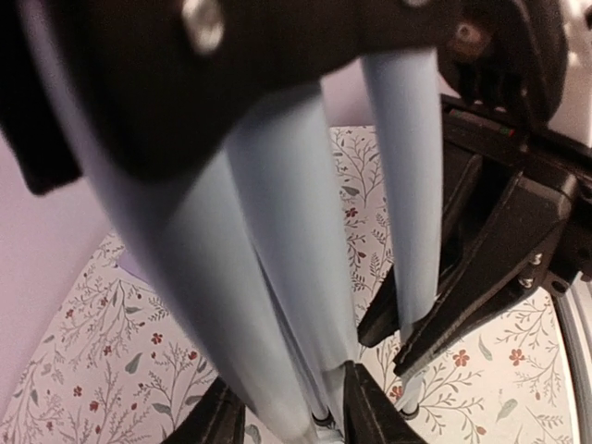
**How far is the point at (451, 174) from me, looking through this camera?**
About 10.1 centimetres.

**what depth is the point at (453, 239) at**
Around 10.6 centimetres.

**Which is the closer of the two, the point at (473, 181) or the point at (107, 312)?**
The point at (473, 181) is nearer the lens.

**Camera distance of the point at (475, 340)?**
Somewhere near 27.3 centimetres.

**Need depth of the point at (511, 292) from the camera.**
It's roughly 10.7 centimetres from the lens.

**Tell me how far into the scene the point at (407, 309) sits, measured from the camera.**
Close to 9.3 centimetres.

